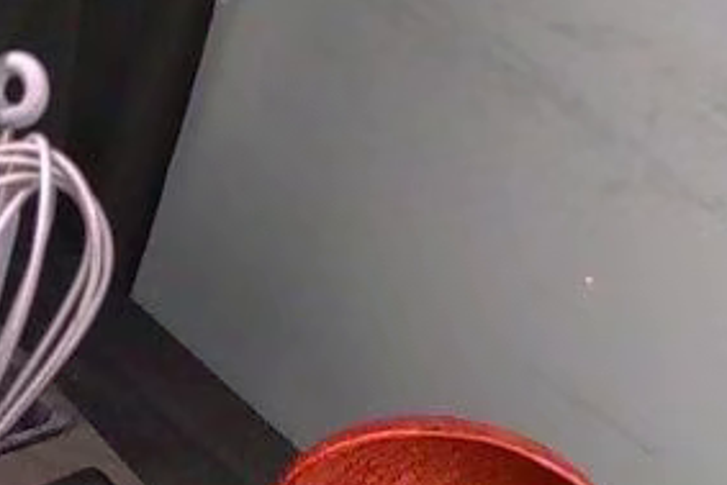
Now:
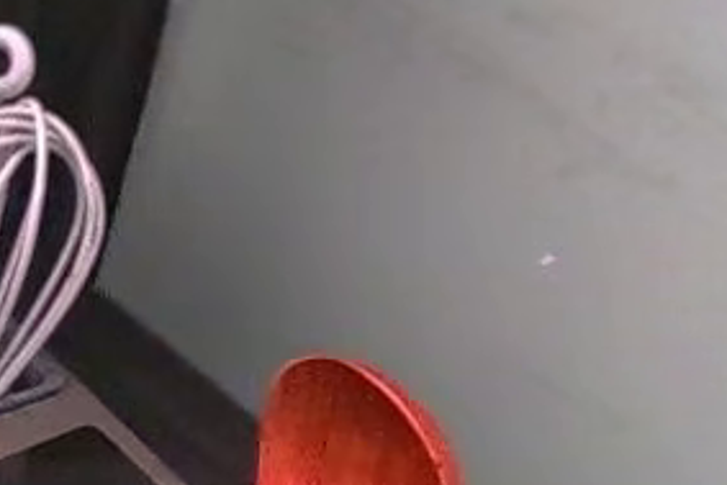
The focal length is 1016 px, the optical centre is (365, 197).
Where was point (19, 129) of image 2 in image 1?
[25, 166]
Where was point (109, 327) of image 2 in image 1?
[139, 337]
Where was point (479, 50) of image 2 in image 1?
[524, 61]
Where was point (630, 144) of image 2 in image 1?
[677, 164]
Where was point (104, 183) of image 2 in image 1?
[143, 182]
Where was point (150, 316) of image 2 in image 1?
[186, 317]
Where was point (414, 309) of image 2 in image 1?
[451, 322]
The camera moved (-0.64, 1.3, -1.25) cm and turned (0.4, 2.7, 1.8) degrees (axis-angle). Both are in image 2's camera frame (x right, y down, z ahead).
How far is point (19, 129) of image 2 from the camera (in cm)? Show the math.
In image 1: (25, 166)
Lens distortion: small
With the camera's turn undone = (25, 166) rotated by (-0.4, -2.7, -1.8) degrees = (-30, 184)
Shift in y = 184 - 129 = 55 px
Pixels from centre = 184 - 197 = -13 px
Depth = (focal length * move down - pixels from centre * move ahead) / shift = (1016 * 1.3 - (-13) * (-1.25)) / 55 = (1320.8 - 16.25) / 55 = 1304.55 / 55 = 23.7 cm
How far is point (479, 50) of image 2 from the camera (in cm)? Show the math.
In image 1: (524, 61)
Lens distortion: small
With the camera's turn undone = (524, 61) rotated by (-0.4, -2.7, -1.8) degrees = (471, 65)
Shift in y = 65 - 50 = 15 px
Pixels from centre = 65 - 197 = -132 px
Depth = (focal length * move down - pixels from centre * move ahead) / shift = (1016 * 1.3 - (-132) * (-1.25)) / 15 = (1320.8 - 165) / 15 = 1155.8 / 15 = 77.1 cm
